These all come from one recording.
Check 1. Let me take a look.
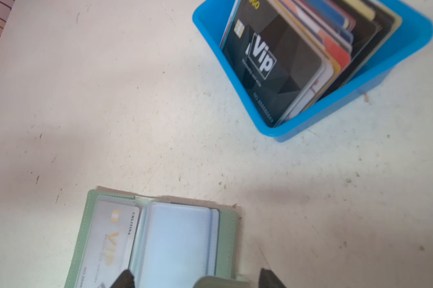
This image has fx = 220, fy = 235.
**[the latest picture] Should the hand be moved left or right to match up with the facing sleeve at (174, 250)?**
Left, as far as I can tell.

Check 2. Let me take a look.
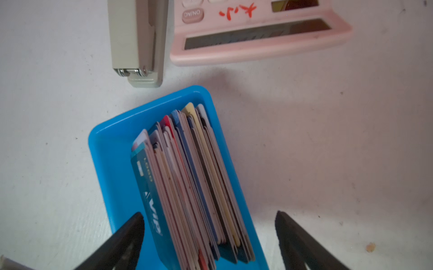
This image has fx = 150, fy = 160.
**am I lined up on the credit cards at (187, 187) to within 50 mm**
yes

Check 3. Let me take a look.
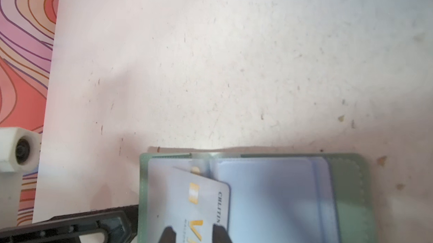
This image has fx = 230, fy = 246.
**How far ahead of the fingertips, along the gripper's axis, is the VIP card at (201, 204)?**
Around 39 mm to go.

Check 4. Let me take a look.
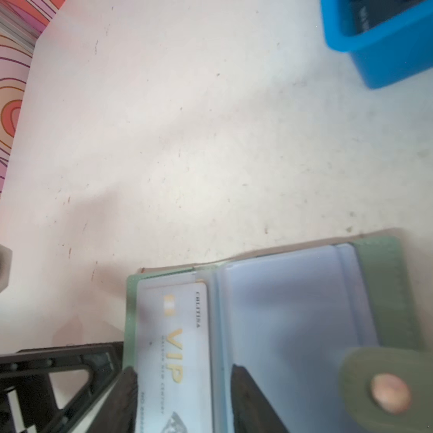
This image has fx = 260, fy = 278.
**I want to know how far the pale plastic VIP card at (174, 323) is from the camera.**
155 mm.

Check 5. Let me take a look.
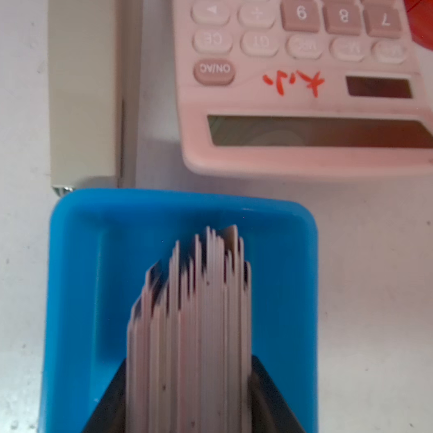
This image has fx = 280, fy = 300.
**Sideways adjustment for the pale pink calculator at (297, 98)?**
50 mm right or so.

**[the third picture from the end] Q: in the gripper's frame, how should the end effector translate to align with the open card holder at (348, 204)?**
Move 61 mm right and 15 mm up.

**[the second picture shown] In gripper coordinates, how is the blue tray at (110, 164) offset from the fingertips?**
72 mm left, 17 mm up and 32 mm forward in the hand's frame.

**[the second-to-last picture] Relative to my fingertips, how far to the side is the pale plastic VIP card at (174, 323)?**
2 mm left.

